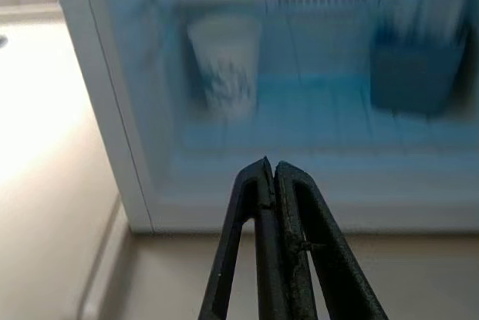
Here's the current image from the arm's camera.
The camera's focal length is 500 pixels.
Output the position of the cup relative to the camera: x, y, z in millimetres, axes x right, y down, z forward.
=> (-6, -168, 487)
